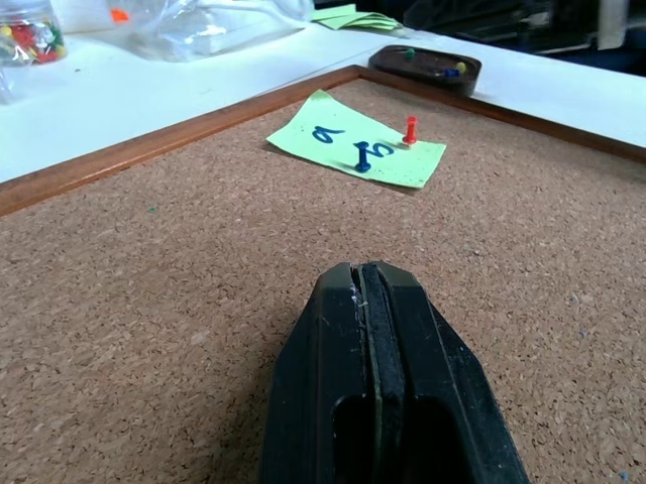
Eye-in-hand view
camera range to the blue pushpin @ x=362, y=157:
18 centimeters
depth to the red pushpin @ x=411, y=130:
21 centimeters
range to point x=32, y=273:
12 centimeters
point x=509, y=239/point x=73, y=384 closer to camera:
point x=73, y=384
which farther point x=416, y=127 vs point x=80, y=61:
point x=80, y=61
